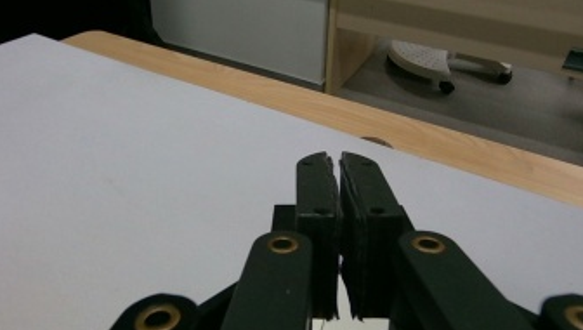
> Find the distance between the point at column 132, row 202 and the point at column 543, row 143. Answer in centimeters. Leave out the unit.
158.6
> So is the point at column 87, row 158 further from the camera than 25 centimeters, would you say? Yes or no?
yes
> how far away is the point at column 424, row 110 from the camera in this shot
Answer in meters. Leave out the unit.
1.609
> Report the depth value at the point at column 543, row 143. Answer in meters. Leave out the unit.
1.435
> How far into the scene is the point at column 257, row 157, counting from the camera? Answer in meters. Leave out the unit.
0.358
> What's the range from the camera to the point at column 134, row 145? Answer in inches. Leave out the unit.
14.6
